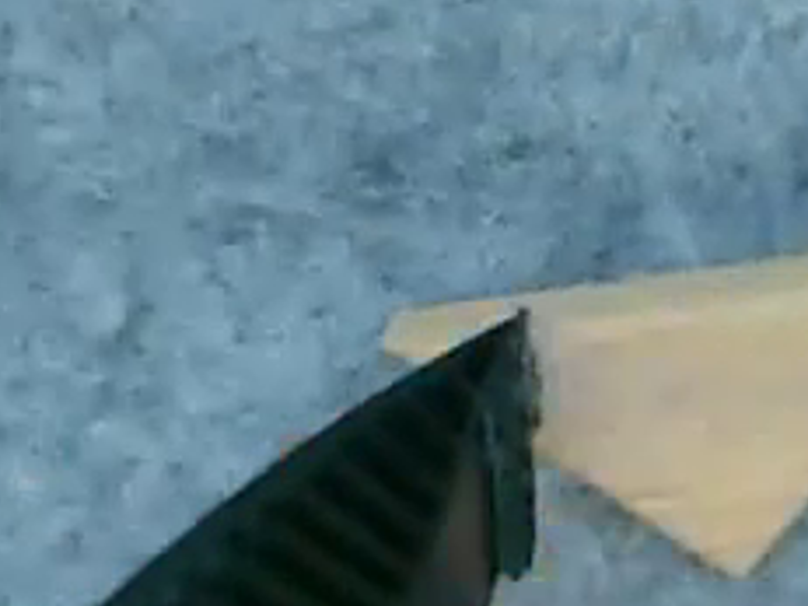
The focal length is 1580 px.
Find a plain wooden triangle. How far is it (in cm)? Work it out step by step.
Pixel: (711, 390)
Endpoints: (692, 272), (734, 577)
Size in pixels = sqrt((734 - 692)^2 + (577 - 272)^2) = 308 px
Actual size: about 2.5 cm
Depth = focal length * actual size / size in pixels = 1580 * 2.5 / 308 = 12.8 cm
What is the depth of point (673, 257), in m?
0.127
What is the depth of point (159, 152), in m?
0.128
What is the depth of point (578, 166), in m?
0.126
